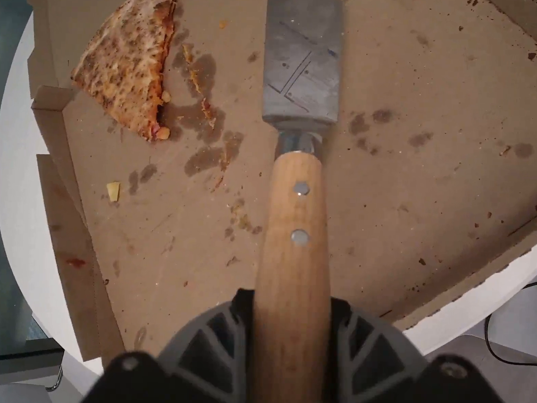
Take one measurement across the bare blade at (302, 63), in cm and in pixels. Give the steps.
True span ≈ 5.2 cm
Edges: (264, 61), (341, 65)
Span in the image = √((341 − 264)² + (65 − 61)²) = 77 px
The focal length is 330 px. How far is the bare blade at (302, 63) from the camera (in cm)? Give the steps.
Distance = focal length × true span / span in the image = 330 × 5.2 / 77 = 22.3 cm
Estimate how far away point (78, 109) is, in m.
0.388
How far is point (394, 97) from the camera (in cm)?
22.5
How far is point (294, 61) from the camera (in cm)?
21.7
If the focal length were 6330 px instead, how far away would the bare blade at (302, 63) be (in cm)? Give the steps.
Distance = focal length × true span / span in the image = 6330 × 5.2 / 77 = 427.5 cm
